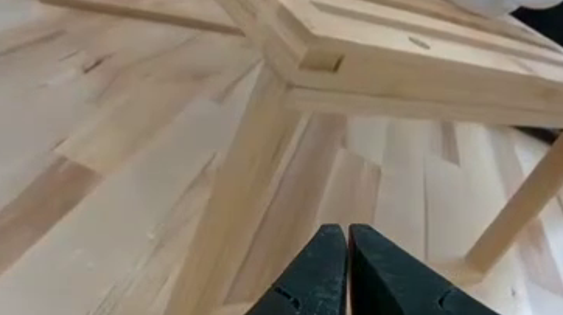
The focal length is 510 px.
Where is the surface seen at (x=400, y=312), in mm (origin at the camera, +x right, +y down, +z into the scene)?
(16, 21, 67)

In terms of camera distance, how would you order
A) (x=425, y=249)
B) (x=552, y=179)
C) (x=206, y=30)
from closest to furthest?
(x=552, y=179) < (x=425, y=249) < (x=206, y=30)

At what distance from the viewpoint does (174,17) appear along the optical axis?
0.574m

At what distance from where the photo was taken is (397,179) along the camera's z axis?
0.464 meters

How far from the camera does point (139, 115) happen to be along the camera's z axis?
0.394 metres

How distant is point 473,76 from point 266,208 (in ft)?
0.630

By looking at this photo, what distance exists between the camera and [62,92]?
381 millimetres

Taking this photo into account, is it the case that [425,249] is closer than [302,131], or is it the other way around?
[425,249]

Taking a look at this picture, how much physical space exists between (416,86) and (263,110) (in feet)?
0.194

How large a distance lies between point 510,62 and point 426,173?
0.282 meters

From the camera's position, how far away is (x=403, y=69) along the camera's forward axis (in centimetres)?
17.8

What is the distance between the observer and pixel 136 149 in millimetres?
357

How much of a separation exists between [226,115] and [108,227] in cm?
18.3

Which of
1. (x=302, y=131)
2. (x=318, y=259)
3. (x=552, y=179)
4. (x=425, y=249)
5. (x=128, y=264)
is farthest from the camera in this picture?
(x=302, y=131)

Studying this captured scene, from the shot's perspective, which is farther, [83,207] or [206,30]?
[206,30]

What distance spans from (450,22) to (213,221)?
0.150 meters

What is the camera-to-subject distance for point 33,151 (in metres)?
0.316

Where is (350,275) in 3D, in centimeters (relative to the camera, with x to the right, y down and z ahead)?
(1.2, 2.1, 8.9)

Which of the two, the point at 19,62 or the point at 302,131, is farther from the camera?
the point at 302,131

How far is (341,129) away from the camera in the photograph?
1.643 feet

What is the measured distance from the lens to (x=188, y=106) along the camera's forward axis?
43.5cm

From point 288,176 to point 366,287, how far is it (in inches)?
12.44

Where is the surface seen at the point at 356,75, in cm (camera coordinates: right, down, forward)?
(2.6, -2.8, 17.0)
